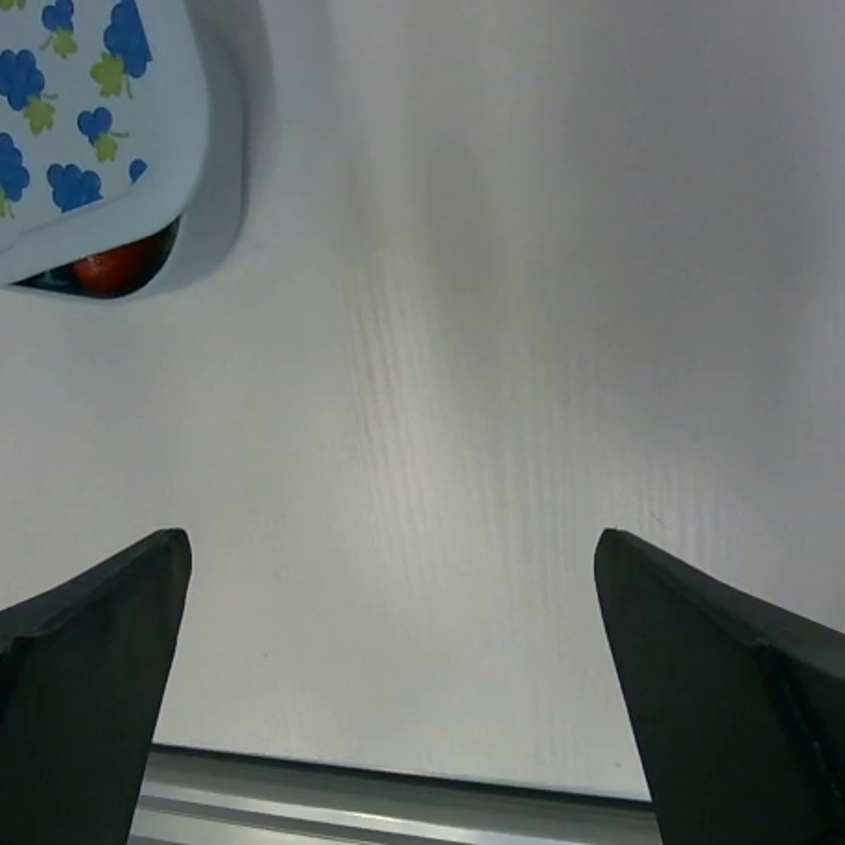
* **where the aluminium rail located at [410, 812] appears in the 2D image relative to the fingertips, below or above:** below
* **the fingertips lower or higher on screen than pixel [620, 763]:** higher
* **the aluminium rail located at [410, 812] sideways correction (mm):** right: 7
